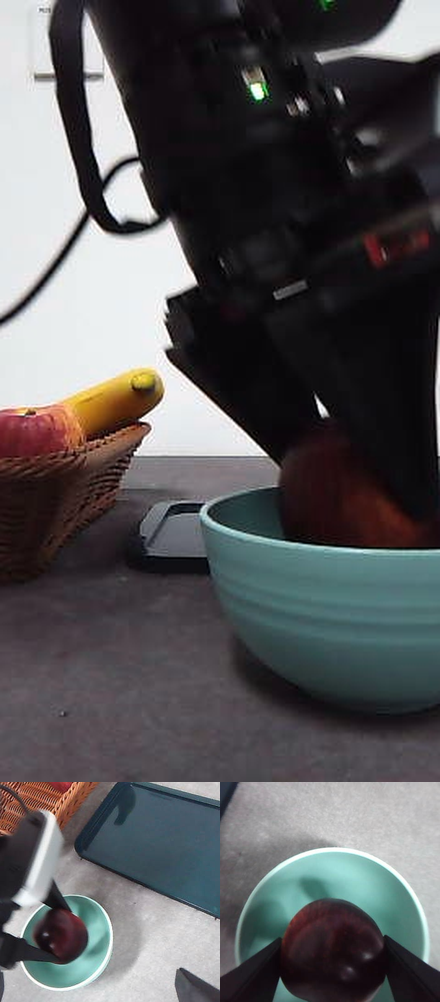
| the flat dark tray near (179, 843) lateral side vs the fingertips | right |
| the flat dark tray near (179, 843) ahead of fingertips along the gripper's axis | 30.8 centimetres |
| the flat dark tray near (179, 843) vertical alignment error from the tool axis, hand camera | up 1.5 centimetres |
